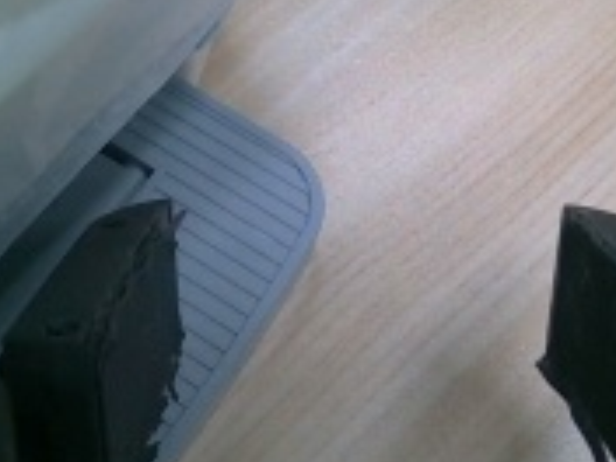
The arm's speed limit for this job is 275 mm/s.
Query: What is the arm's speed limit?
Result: The arm's speed limit is 275 mm/s.
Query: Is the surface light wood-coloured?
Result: Yes, light wood-grain.
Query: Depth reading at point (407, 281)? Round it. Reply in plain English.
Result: I'd estimate 13 centimeters.
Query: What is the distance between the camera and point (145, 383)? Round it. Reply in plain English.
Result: That's 8 centimeters.
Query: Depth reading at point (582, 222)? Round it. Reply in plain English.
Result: The camera is 9 centimeters from point (582, 222).
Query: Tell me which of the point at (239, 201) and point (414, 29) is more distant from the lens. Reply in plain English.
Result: Point (414, 29) is more distant.
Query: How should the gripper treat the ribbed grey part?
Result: Approach slowly and avoid scraping its ridges.
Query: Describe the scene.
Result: A grey object with a ribbed, round-cornered base sits on a light wood-grain surface, with a paler smooth part above it at the upper left. Dark gripper fingers with rough edges show at the lower left and right. The wood-grain surface between them looks clear.
